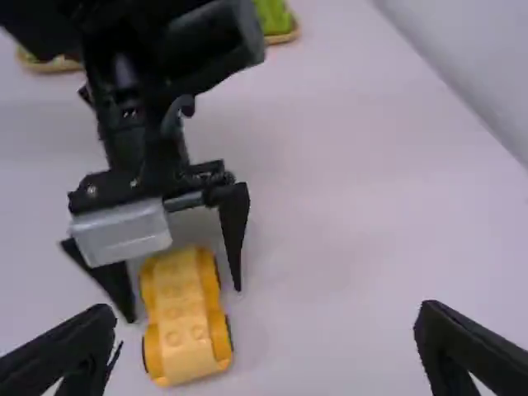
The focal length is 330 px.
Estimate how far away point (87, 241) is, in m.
0.170
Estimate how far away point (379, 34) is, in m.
0.509
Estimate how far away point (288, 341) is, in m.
0.249
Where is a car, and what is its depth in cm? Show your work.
Position in the image: (182, 313)
Endpoints: (169, 252), (193, 380)
Apparent size = √((193 - 169)² + (380 - 252)²) = 130 px
Real size ≈ 8.9 cm
Distance from the camera = focal length × real size / apparent size = 330 × 8.9 / 130 = 22.6 cm
